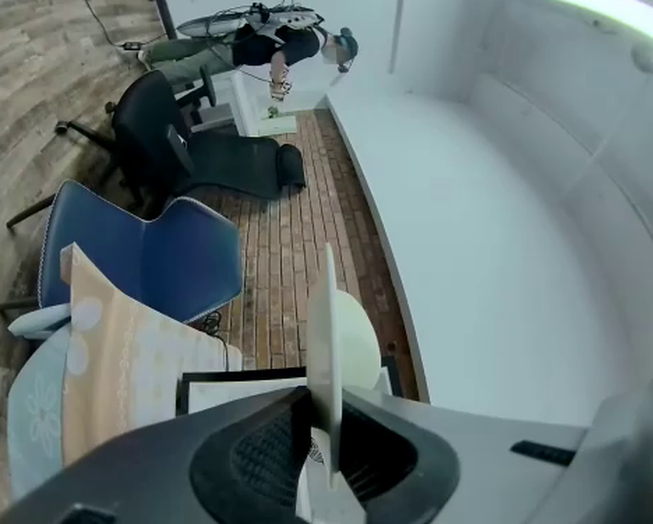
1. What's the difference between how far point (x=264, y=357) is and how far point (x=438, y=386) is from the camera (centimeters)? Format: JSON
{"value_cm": 17.4}
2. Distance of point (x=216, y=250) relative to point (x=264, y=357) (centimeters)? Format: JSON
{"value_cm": 44.7}
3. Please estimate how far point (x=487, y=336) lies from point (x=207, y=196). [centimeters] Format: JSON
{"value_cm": 167.5}
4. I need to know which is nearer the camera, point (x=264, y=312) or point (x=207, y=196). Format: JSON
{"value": "point (x=264, y=312)"}
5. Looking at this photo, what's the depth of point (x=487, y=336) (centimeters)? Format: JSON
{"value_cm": 66.9}
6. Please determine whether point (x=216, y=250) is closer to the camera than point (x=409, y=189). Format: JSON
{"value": true}
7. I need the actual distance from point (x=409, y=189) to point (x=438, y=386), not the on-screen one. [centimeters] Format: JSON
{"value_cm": 93.0}
